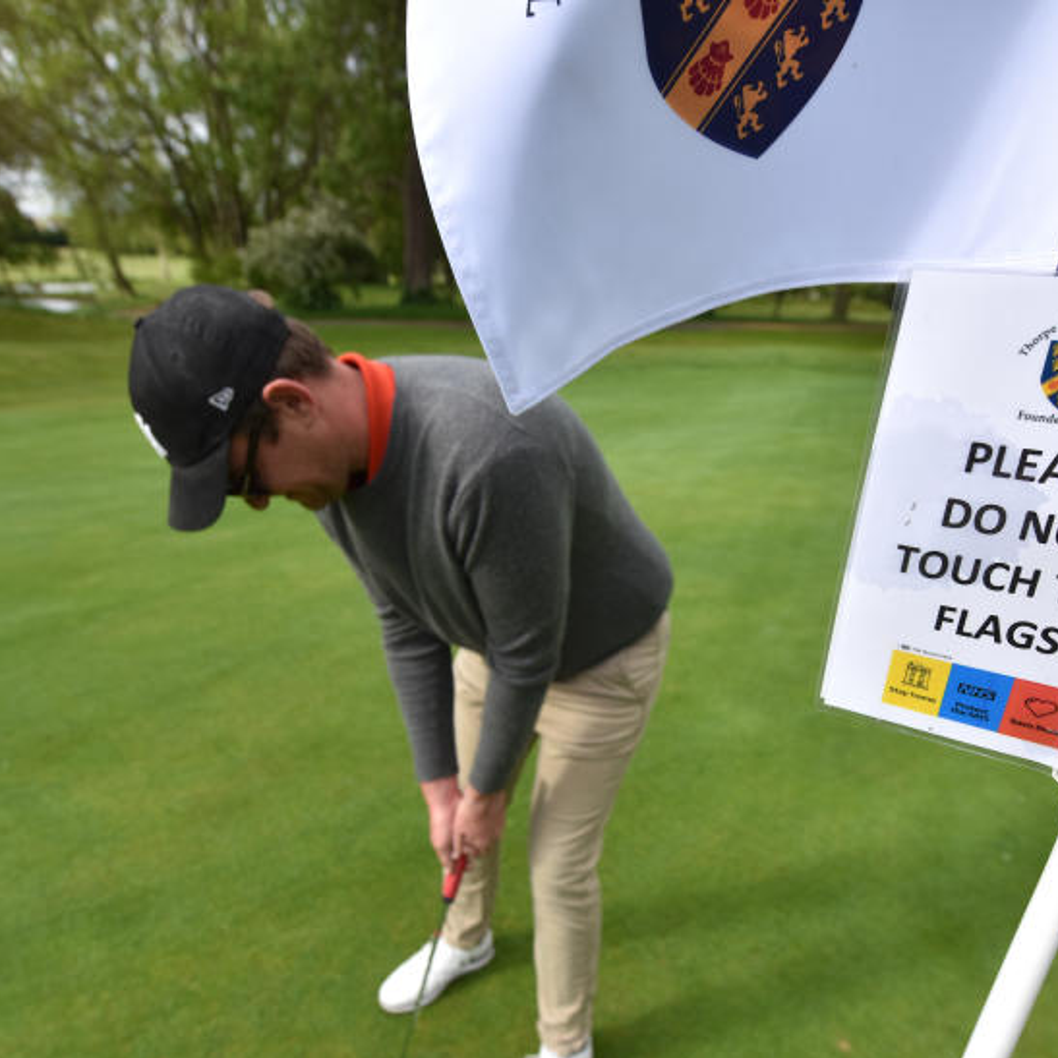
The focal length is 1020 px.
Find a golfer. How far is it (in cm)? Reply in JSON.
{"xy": [453, 610], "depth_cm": 160.2}
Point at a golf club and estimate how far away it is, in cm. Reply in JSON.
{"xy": [416, 1014], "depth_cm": 189.0}
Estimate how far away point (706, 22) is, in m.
0.917
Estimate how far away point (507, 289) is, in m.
0.955
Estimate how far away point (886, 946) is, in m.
2.213
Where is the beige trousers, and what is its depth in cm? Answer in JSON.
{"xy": [561, 821], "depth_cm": 174.2}
